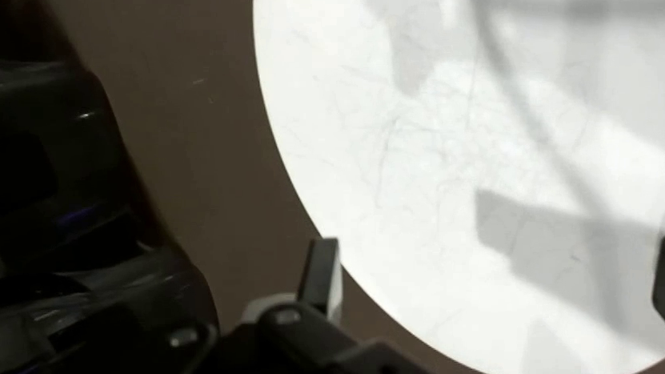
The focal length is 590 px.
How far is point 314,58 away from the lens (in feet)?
0.806

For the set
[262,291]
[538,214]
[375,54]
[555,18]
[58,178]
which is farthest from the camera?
[58,178]

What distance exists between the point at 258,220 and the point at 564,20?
0.279m

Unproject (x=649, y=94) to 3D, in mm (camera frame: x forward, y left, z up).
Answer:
(151, -85, 25)

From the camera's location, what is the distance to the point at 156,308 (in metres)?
0.505

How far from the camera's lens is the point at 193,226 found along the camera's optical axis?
49.1cm

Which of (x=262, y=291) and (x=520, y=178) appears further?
(x=262, y=291)

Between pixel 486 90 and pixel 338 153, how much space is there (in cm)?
8.3

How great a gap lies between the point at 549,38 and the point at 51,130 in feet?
1.453

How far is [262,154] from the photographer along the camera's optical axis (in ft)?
1.210

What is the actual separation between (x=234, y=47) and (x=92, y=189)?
10.46 inches

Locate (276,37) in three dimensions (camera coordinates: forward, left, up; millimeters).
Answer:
(256, 23, 64)

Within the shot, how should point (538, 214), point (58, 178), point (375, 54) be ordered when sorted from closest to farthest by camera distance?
point (538, 214) < point (375, 54) < point (58, 178)

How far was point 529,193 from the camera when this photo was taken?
0.633 ft

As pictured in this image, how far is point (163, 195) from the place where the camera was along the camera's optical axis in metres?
0.510

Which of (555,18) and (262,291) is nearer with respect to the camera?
(555,18)

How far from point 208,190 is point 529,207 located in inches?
11.64

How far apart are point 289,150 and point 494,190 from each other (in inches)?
4.28

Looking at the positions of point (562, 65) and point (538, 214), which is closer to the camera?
point (562, 65)

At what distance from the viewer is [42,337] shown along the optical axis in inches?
18.04

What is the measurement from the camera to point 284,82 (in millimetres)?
264

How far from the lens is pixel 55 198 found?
1.725ft

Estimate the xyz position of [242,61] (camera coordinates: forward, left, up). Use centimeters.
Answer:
(34.6, 5.1, 7.2)
